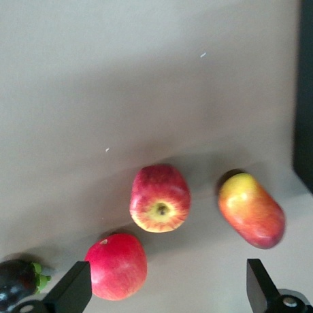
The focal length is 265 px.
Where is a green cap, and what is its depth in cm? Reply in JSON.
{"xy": [41, 280], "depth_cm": 33.9}
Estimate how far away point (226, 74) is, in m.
0.277
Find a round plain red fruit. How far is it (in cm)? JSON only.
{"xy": [116, 265], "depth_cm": 30.0}
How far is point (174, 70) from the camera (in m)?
0.266
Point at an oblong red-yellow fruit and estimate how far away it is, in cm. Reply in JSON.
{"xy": [252, 210], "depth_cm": 30.1}
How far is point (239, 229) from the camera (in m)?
0.320
